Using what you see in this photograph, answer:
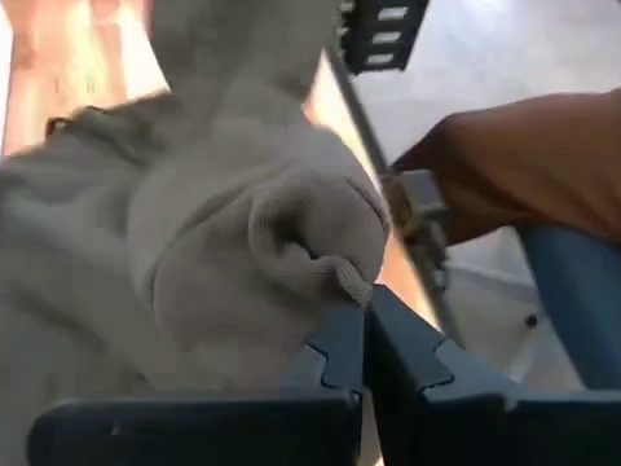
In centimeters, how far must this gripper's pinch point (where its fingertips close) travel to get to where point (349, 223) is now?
2.7

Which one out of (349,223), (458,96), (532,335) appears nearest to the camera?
(349,223)

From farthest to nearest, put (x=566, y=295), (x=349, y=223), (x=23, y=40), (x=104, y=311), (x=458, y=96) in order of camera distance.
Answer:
1. (x=458, y=96)
2. (x=566, y=295)
3. (x=23, y=40)
4. (x=104, y=311)
5. (x=349, y=223)

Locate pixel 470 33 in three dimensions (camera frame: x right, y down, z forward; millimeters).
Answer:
(711, -888, 1835)

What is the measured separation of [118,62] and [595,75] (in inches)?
80.51

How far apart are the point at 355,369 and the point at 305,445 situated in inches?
1.20

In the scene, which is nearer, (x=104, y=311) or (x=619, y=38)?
(x=104, y=311)

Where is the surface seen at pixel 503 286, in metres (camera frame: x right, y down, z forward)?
(0.498, 0.138, 1.057)

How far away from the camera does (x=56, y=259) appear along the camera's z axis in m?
0.278

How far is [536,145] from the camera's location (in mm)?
653

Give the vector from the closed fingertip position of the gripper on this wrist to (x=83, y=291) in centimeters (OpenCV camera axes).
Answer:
(-16.2, 1.8, 16.7)

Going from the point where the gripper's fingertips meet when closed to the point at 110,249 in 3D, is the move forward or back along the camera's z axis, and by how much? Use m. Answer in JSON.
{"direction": "forward", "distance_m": 0.160}

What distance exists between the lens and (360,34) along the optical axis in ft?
2.299

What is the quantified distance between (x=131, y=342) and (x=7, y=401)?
0.083 metres

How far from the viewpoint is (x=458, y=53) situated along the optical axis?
1745 millimetres

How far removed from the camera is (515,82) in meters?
1.699

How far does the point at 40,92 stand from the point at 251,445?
52.0cm

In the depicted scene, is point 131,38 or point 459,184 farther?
point 459,184

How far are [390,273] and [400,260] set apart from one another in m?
0.018

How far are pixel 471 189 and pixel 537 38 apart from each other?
1616 mm

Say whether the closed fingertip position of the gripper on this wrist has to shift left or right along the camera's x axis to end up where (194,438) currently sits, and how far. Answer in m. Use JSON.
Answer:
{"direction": "left", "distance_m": 0.023}

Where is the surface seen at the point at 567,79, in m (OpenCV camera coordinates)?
(1.107, -0.661, 1.759)

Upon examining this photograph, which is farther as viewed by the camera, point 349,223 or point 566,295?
point 566,295

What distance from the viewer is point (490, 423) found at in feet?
0.135

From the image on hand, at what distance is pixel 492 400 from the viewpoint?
0.042m

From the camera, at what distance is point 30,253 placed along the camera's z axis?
28.0 cm

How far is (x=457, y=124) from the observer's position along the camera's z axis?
2.346 feet
